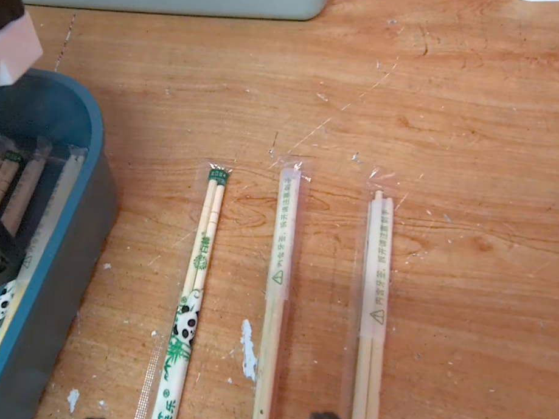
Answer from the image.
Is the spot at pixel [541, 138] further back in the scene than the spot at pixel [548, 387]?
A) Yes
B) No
A)
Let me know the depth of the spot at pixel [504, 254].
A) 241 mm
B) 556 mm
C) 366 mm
A)
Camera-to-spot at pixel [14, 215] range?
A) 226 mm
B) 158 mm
A)
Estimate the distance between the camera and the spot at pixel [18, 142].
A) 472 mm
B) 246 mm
B)
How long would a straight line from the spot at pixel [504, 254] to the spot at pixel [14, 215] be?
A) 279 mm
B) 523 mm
A)
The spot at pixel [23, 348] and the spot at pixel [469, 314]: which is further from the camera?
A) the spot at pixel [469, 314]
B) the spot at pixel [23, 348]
A)
